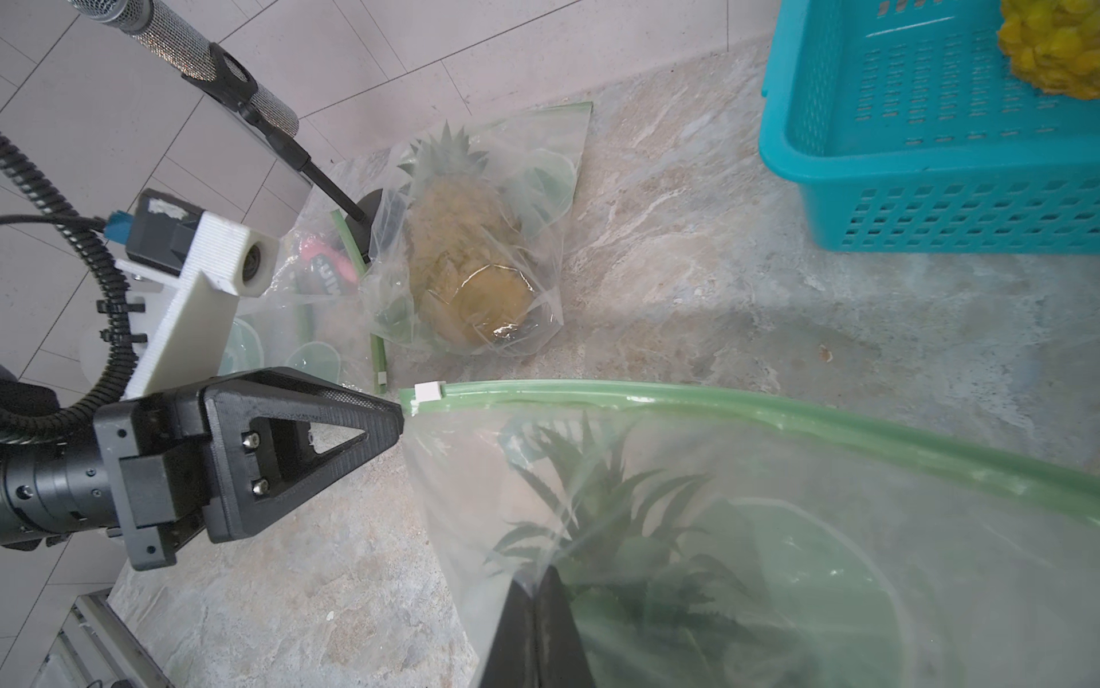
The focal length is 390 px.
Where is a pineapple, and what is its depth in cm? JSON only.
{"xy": [471, 290], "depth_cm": 28.5}
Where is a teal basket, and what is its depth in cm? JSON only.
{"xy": [930, 153], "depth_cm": 17.3}
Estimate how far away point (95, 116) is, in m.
0.537
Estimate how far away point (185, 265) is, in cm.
19.0
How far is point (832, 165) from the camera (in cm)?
19.2
